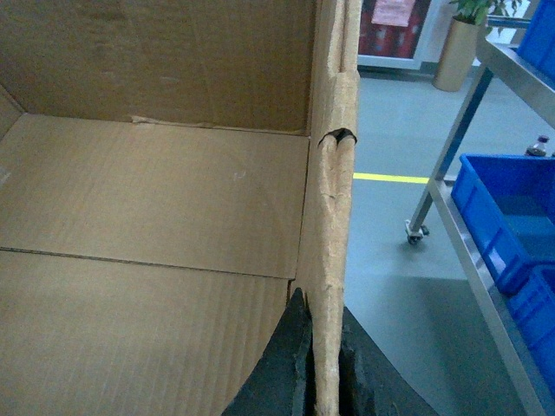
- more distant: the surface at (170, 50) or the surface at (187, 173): the surface at (187, 173)
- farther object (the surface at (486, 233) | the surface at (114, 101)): the surface at (486, 233)
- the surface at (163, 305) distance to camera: 252 millimeters
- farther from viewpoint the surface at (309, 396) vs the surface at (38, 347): the surface at (38, 347)
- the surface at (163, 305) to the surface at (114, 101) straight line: 195 millimeters
